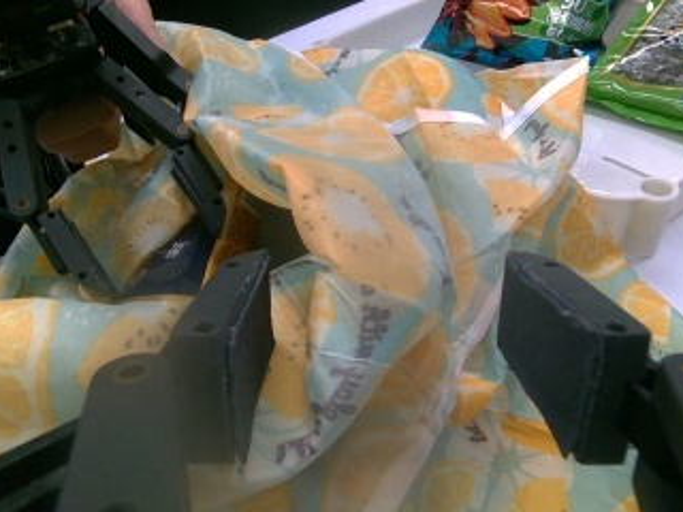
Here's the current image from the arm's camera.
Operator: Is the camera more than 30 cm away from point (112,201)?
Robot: No
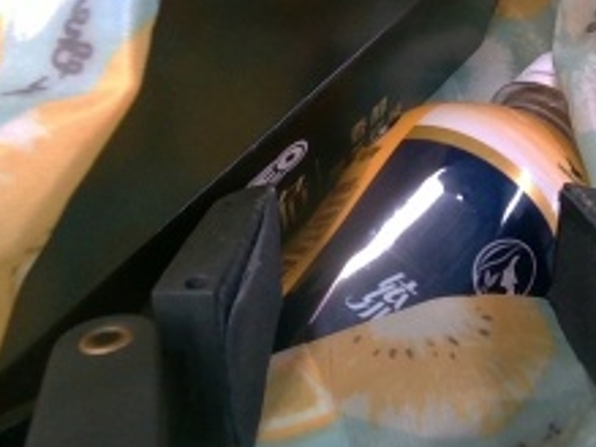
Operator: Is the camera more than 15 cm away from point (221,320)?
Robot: No
